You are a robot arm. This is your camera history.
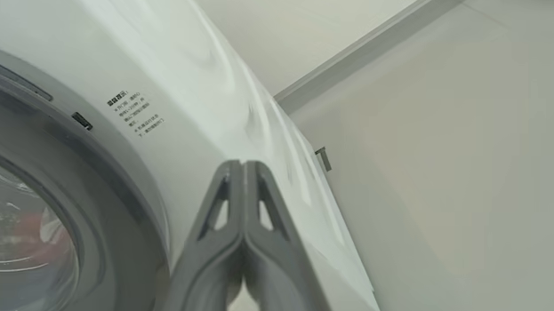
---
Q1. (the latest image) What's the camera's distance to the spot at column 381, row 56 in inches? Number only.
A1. 42.0

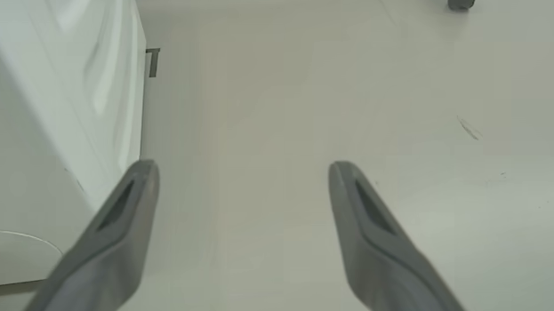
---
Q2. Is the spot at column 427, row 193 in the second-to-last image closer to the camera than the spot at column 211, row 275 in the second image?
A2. No.

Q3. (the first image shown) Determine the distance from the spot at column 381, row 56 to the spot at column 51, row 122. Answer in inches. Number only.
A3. 34.8

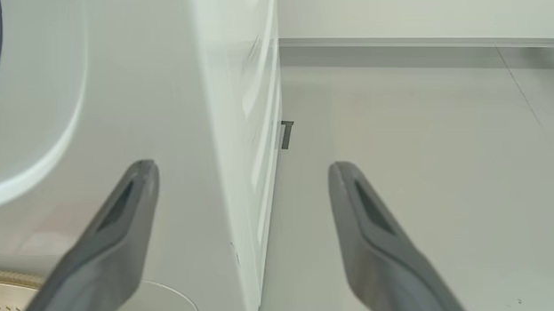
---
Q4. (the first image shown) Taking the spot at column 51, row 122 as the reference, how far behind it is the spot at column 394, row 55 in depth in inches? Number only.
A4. 28.2

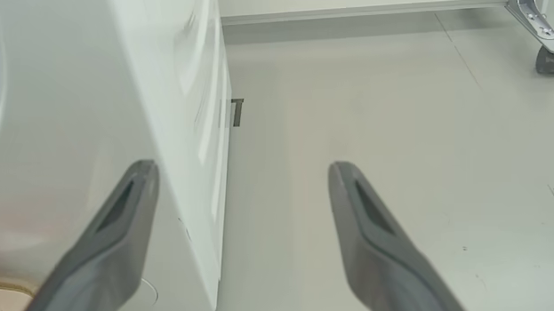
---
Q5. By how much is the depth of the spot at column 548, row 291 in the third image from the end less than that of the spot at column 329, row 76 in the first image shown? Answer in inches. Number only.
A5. 26.8

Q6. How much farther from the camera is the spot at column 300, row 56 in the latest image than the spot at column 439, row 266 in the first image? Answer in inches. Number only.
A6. 12.2

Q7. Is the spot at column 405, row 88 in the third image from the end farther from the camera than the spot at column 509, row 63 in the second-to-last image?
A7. No.

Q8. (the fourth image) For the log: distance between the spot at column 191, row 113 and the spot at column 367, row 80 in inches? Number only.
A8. 19.3

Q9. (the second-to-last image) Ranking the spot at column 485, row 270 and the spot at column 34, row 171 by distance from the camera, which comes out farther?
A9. spot at column 485, row 270

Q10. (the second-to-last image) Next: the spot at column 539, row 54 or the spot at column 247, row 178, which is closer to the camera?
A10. spot at column 247, row 178

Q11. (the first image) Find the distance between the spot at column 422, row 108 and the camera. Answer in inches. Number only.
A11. 33.4

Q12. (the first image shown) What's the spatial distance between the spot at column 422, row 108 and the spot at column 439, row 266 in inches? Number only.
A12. 13.7

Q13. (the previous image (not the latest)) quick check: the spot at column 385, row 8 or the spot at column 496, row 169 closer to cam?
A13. spot at column 496, row 169

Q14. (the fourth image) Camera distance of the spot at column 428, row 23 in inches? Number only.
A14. 38.5

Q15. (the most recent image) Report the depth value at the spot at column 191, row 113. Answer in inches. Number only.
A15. 16.5

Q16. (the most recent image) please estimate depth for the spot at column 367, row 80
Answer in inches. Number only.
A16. 32.8

